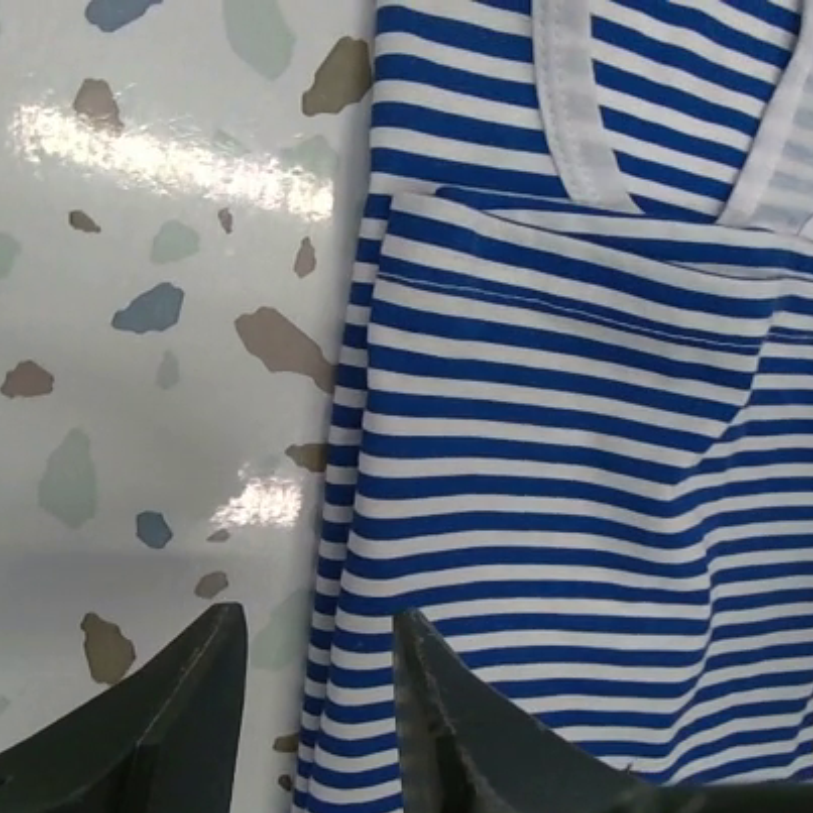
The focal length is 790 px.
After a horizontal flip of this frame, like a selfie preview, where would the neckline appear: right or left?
left

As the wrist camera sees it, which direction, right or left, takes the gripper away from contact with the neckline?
left

